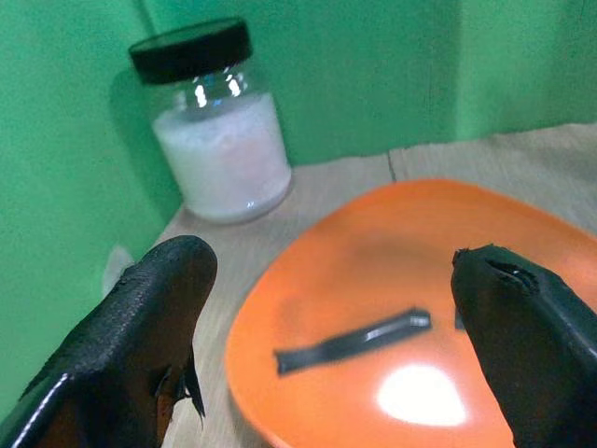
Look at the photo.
Operator: what depth is the spot at pixel x=402, y=327 at
(Unit: inches) Number only.
Robot: 8.7
Operator: Does the spot at pixel x=26, y=167 appear deeper in the image than the spot at pixel x=460, y=309? Answer yes or no.
Robot: yes
Operator: Checking: how far is the spot at pixel x=200, y=309 from my camera right now in inches? Number only.
Robot: 3.6
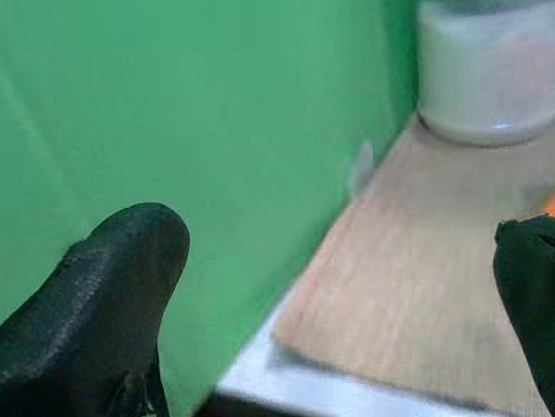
Operator: what depth is the spot at pixel x=277, y=195 at
(Unit: inches) Number only.
Robot: 10.3
Operator: Does the spot at pixel x=357, y=208 appear deeper in the image than the spot at pixel x=293, y=375? Answer yes or no.
Robot: yes
Operator: Checking: how far is the spot at pixel x=154, y=280 from my camera right now in inches? Number only.
Robot: 3.4
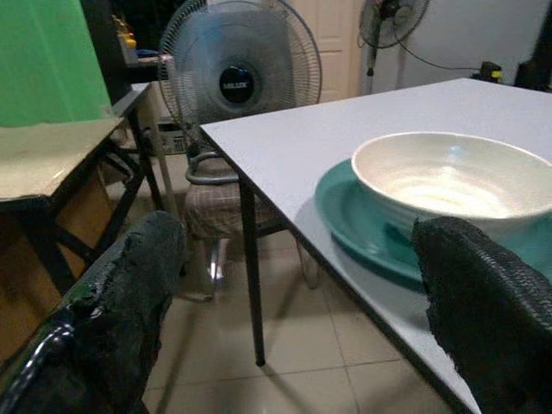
Operator: what depth is the spot at pixel x=160, y=283 at
(Unit: inches) Number only.
Robot: 3.2
Operator: Does the spot at pixel x=241, y=167 appear deeper in the image than the spot at pixel x=194, y=29? Answer yes or no.
Robot: no
Operator: Checking: how far is the spot at pixel x=329, y=172 from my camera right now in inches? Number only.
Robot: 14.1
